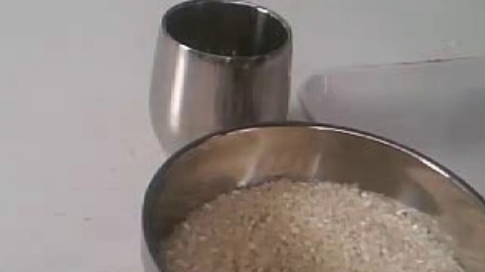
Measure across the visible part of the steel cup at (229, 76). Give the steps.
Actual size ≈ 8.2 cm
Opposite edges: (151, 76), (290, 76)
Apparent size = 290 - 151 = 139 px
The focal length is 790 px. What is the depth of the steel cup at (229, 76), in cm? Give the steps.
Distance from the camera = focal length * actual size / apparent size = 790 * 8.2 / 139 = 46.6 cm
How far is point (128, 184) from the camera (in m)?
0.475
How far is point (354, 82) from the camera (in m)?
0.570
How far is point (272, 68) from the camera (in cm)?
44.0
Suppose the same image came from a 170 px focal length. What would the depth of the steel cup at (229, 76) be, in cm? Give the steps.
Distance from the camera = focal length * actual size / apparent size = 170 * 8.2 / 139 = 10.0 cm
